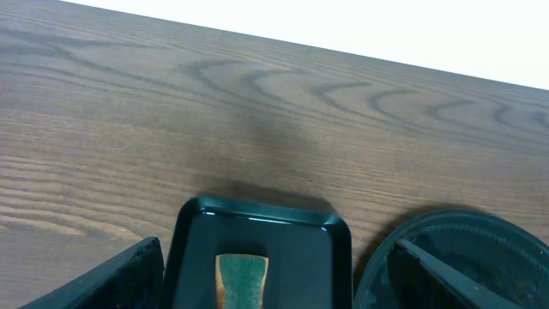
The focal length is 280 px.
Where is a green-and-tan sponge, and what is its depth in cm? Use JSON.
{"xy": [242, 277], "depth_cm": 27.8}
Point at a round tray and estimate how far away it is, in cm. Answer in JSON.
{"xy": [480, 236], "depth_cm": 37.2}
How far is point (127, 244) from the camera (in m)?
0.302
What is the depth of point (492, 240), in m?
0.372
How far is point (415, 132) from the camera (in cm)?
44.1
